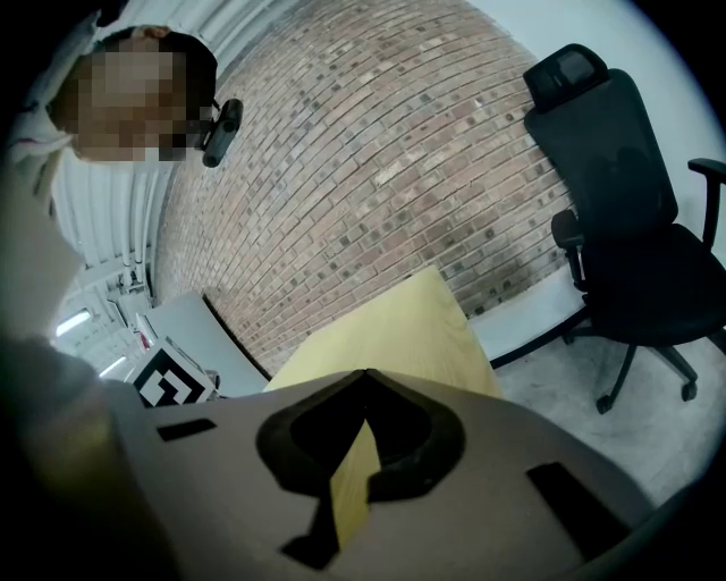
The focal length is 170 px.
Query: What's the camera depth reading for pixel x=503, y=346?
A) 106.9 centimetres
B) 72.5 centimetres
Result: B
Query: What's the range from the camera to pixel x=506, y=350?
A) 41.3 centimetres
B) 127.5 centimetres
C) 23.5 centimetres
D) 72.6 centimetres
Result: D
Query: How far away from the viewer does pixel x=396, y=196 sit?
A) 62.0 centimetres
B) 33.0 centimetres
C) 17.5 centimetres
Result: A
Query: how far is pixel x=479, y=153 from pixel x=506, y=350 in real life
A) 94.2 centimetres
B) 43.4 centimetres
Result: A
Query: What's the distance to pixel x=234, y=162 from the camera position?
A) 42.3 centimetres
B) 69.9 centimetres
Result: B
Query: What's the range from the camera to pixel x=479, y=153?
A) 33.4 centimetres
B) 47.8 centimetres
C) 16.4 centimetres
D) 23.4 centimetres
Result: B
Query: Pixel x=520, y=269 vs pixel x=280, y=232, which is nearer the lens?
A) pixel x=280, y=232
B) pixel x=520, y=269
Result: B
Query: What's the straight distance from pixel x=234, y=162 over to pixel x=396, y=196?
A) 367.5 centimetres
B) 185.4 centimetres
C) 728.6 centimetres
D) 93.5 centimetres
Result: D
